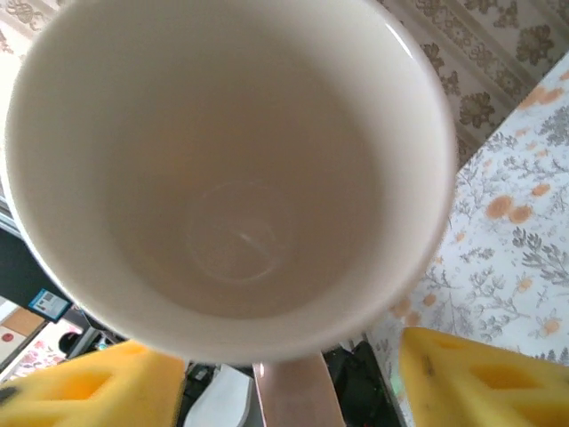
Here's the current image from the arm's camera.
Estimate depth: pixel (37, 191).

0.063 m or so.

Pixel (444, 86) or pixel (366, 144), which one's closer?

That's pixel (366, 144).

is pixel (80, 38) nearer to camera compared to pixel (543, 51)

Yes.

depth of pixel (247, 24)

Maybe 0.078 m.

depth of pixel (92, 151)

Pixel (92, 151) sits about 0.081 m away.

